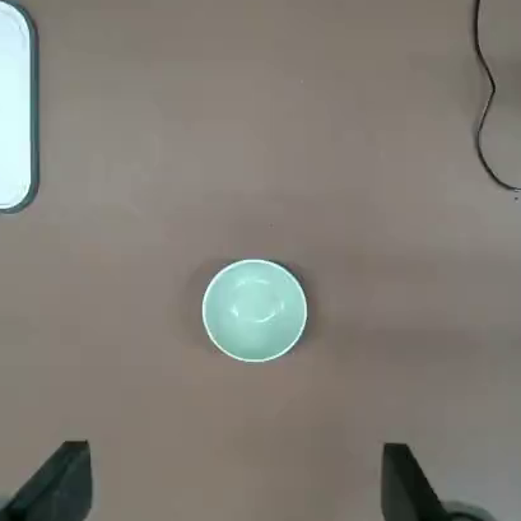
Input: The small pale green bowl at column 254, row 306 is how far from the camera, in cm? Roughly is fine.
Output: 61 centimeters.
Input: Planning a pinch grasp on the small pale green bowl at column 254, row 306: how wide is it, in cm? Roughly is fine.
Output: 12 centimeters.
